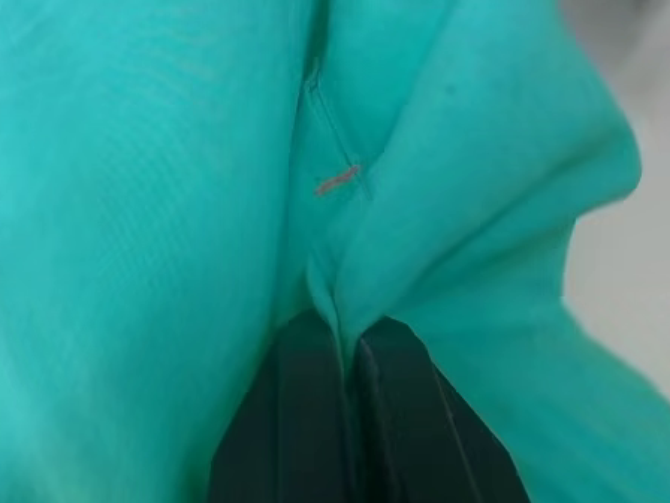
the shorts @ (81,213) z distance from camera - 8 centimetres.
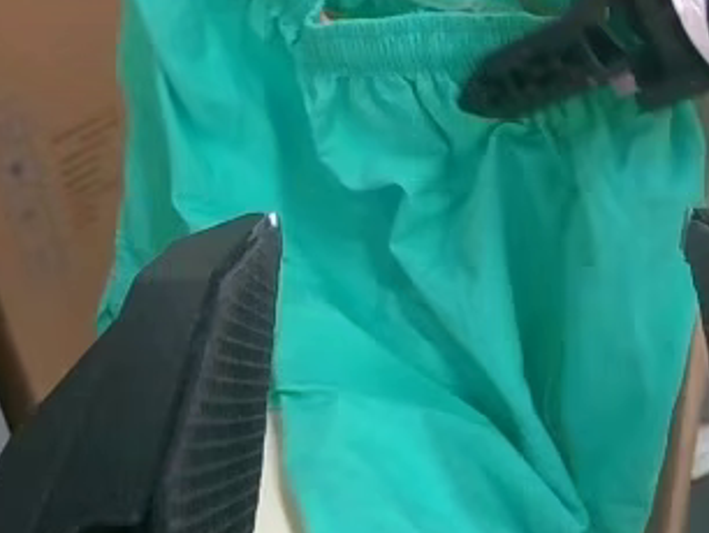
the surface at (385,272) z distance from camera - 39 centimetres.
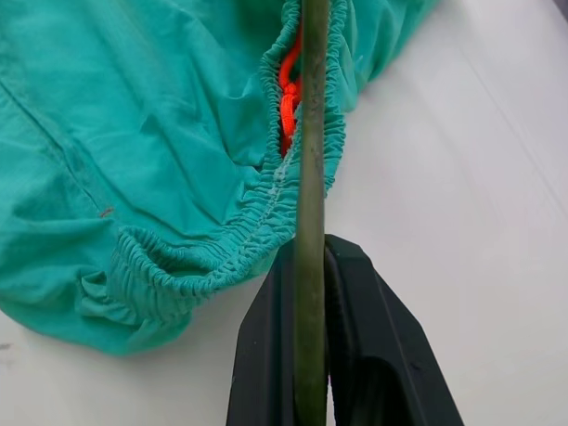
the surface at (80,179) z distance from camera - 14 centimetres.
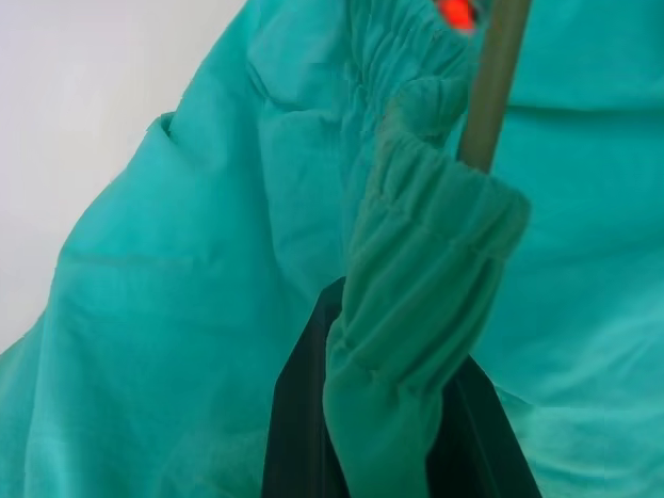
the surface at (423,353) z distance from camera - 6 centimetres.
